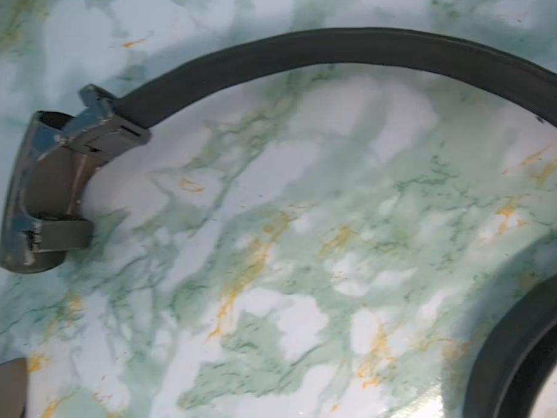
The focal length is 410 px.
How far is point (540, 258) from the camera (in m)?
0.215
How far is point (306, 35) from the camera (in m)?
0.186
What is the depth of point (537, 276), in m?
0.215
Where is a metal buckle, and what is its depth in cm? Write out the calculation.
Position in the image: (68, 147)
Edges: (8, 270), (109, 94)
Size in the image = sqrt((109 - 8)**2 + (270 - 94)**2) = 203 px
Real size ~ 8.2 cm
Depth = focal length * real size / size in the image = 410 * 8.2 / 203 = 16.6 cm
